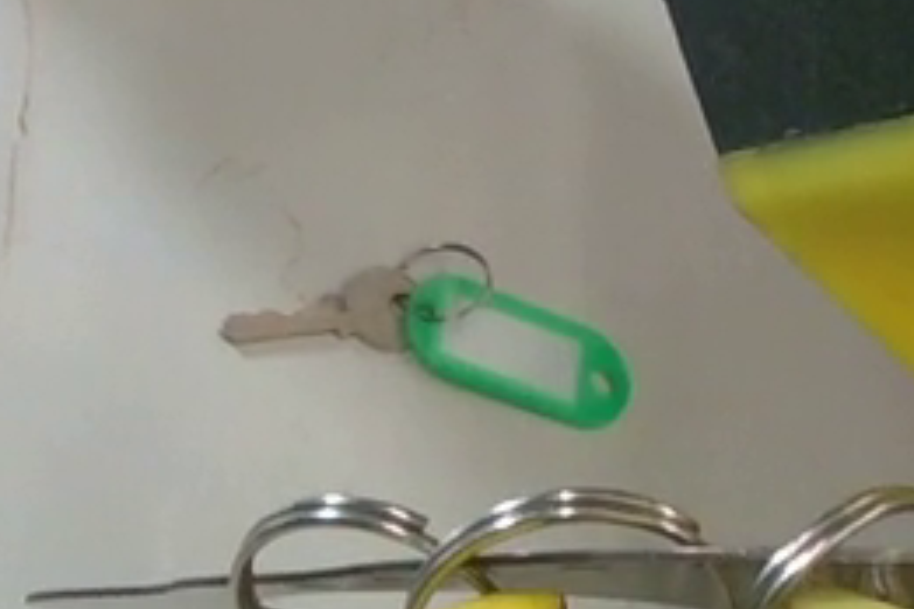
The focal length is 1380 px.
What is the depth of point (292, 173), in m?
0.266
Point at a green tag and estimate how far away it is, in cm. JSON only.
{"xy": [495, 344], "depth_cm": 26.7}
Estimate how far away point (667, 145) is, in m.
0.325
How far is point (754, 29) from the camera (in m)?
0.105
